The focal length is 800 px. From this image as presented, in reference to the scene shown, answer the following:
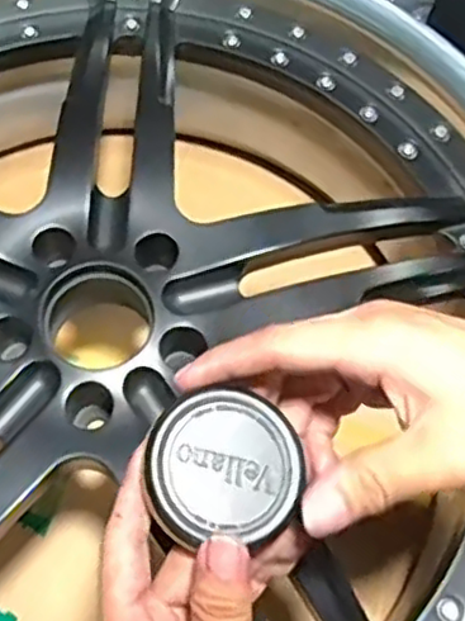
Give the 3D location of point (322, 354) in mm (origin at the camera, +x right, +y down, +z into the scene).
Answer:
(36, 17, 329)

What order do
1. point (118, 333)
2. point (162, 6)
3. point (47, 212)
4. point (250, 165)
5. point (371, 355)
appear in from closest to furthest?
point (371, 355) → point (47, 212) → point (162, 6) → point (118, 333) → point (250, 165)

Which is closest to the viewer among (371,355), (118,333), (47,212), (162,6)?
(371,355)

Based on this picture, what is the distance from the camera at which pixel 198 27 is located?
2.032ft

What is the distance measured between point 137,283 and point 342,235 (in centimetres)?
14.2

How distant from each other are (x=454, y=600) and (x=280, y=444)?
203 mm

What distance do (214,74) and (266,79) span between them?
0.052 metres

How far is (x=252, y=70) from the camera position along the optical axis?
626 millimetres

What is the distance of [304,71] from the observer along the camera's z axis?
61.5cm

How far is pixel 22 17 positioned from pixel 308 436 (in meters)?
0.430

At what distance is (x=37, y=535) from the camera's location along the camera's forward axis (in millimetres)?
628

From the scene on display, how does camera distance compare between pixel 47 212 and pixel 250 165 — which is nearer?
pixel 47 212

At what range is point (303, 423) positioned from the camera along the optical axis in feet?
1.254

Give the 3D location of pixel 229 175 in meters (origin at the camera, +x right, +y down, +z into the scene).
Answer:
(-0.003, -0.135, 0.789)

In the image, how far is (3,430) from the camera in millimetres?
480

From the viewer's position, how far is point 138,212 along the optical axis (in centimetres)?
51.9

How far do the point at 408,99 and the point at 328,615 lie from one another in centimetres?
37.0

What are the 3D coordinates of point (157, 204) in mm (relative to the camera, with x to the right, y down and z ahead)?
(-50, -71, 522)

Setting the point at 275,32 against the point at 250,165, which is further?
the point at 250,165

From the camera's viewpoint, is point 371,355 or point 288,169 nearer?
point 371,355

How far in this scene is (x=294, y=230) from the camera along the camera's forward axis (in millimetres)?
535

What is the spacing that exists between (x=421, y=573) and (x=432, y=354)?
0.309 metres

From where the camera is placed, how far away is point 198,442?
1.100ft
